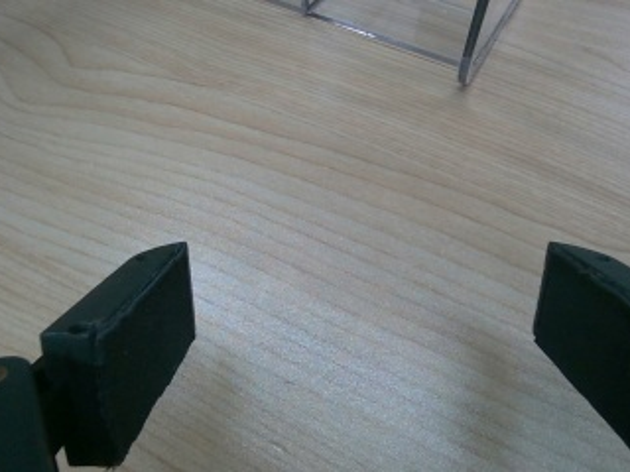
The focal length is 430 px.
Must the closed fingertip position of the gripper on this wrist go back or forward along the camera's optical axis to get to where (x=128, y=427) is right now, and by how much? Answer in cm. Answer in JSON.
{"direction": "back", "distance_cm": 4.5}

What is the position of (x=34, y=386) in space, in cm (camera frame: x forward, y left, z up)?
(5.7, 3.7, -2.0)

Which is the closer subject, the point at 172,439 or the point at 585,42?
the point at 172,439

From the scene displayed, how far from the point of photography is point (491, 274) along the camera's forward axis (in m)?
0.13

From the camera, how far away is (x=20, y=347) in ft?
0.39

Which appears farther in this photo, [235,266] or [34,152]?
[34,152]

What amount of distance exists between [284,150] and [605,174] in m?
0.11

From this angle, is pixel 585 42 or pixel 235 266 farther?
pixel 585 42

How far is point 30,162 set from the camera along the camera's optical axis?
0.505 feet

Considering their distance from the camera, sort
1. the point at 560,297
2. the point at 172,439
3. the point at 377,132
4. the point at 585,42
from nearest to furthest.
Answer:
the point at 560,297
the point at 172,439
the point at 377,132
the point at 585,42

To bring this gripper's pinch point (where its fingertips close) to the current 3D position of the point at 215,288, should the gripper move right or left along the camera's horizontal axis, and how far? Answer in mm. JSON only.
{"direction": "left", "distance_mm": 41}

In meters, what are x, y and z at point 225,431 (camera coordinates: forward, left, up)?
(0.107, 0.022, -0.049)

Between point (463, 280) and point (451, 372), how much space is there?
28 mm

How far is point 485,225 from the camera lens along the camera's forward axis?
135 mm

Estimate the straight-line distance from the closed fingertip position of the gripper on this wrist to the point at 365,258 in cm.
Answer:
1.8

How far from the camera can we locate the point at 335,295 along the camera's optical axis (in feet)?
0.41

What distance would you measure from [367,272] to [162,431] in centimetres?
6.9

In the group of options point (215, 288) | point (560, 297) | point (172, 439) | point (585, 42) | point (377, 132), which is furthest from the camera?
point (585, 42)

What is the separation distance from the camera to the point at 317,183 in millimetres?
145

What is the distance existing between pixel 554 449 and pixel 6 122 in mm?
208

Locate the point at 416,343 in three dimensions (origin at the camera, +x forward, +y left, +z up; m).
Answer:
(0.117, -0.028, -0.029)

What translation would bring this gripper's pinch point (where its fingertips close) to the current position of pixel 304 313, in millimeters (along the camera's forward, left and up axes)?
(10, 15, -16)

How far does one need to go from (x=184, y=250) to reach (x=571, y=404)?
103 mm

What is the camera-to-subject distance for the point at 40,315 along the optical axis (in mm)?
124

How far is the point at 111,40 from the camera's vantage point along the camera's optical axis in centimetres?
18.8

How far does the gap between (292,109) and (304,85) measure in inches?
0.54

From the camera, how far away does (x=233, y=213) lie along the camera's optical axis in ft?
0.46
